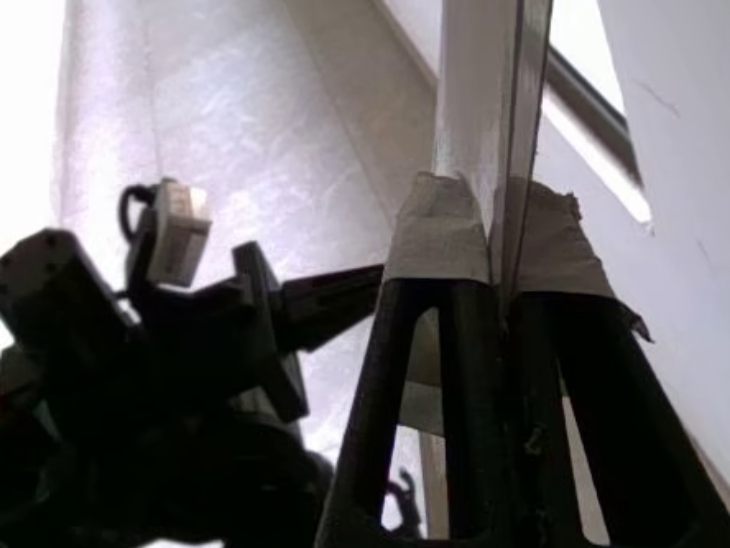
Looking at this photo, what's the depth of pixel (706, 17) in centimeters? -> 88.7 cm
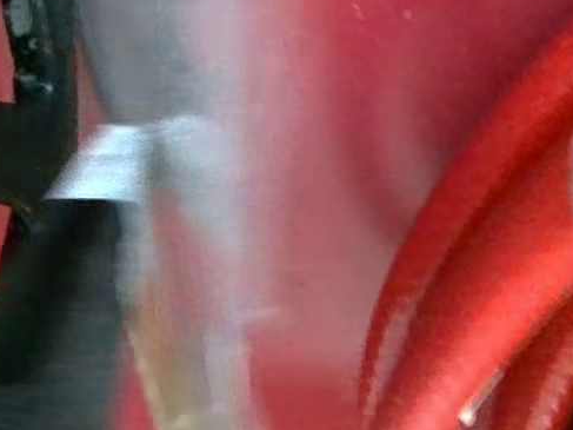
Looking at this photo, what's the depth of pixel (500, 134) in centimeters? -> 15.9 cm
